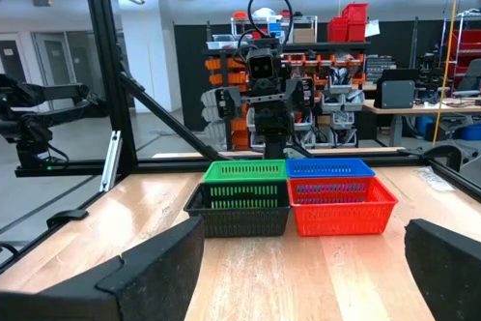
Operator: Is the red tray at (x=342, y=206) narrow enough to be grasped by fingers that can open only to 30 centimetres? (Y/N)
Robot: Y
Operator: Could you work out how the blue tray at (x=310, y=167) must move to reach the red tray at (x=342, y=206), in terms of the camera's left/right, up/down and forward/back? (Unit: centimetres)
Robot: 2.2 centimetres right, 5.8 centimetres down, 17.7 centimetres back
